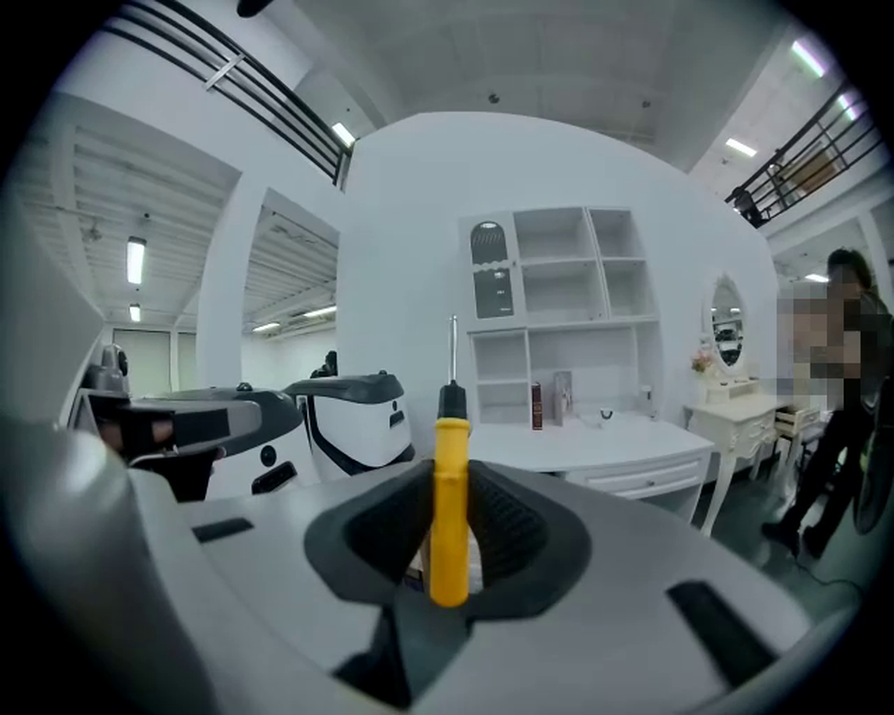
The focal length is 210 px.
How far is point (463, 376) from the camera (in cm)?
132.3
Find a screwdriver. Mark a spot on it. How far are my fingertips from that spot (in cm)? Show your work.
Where the fingertips would meet: pixel (438, 456), depth ~ 10.7 cm
Screwdriver: pixel (450, 503), depth ~ 9.7 cm
Forward = object depth - fingertip depth = 9.7 - 10.7 = -1.0 cm
Right of the fingertips ~ 0.6 cm
Down from the fingertips ~ 2.3 cm
Total distance = sqrt(forward**2 + right**2 + down**2) = sqrt((-1.0)**2 + 0.6**2 + 2.3**2) = 2.6 cm
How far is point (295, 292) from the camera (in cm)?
333.3
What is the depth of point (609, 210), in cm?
84.4
